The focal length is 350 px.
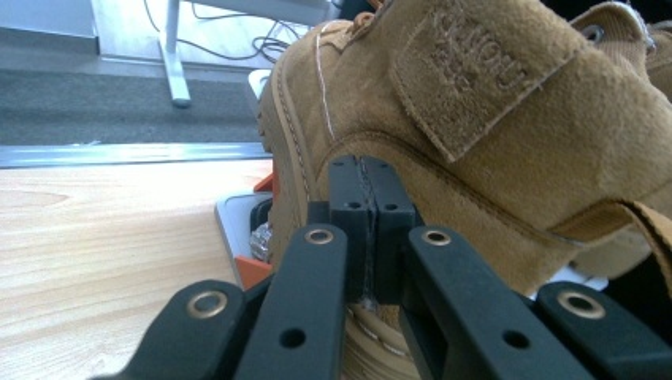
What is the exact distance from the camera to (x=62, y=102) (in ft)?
3.793

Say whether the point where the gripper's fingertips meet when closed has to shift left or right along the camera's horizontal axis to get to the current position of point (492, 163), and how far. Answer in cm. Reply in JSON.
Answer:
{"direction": "right", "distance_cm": 5.0}

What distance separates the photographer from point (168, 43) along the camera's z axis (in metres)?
1.487

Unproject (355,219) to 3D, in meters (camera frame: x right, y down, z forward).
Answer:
(0.005, 0.007, 0.085)

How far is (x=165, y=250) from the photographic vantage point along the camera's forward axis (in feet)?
1.079

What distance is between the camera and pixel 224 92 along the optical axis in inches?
60.54

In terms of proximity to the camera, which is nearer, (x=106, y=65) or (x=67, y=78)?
(x=67, y=78)

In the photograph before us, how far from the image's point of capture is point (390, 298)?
0.090m

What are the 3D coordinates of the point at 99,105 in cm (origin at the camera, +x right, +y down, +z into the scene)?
(-83.8, -30.0, 120.8)

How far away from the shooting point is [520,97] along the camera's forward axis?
0.107 meters

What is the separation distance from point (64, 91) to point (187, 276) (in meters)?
1.256

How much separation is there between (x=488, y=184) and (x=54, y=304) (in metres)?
0.322

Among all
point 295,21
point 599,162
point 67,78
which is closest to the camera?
point 599,162

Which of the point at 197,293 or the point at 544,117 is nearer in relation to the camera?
the point at 197,293

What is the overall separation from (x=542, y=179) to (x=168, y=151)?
49.96 inches

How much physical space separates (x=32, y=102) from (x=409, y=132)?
1434mm

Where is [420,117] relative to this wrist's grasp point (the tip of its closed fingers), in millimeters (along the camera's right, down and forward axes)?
(27, -22, 21)

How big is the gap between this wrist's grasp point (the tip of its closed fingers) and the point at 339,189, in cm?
1.3

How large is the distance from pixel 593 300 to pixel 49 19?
169.3 cm

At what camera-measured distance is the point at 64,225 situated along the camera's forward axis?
1.006 feet

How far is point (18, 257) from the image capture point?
0.909 ft

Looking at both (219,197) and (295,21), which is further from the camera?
(295,21)

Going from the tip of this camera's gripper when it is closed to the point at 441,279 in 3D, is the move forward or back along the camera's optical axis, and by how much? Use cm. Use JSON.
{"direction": "back", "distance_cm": 4.4}

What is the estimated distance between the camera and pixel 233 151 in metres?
1.322

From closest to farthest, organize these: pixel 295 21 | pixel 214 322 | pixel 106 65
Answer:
pixel 214 322 → pixel 106 65 → pixel 295 21

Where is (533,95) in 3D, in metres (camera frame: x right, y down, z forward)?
(0.061, -0.029, 0.106)

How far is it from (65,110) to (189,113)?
1.287 ft
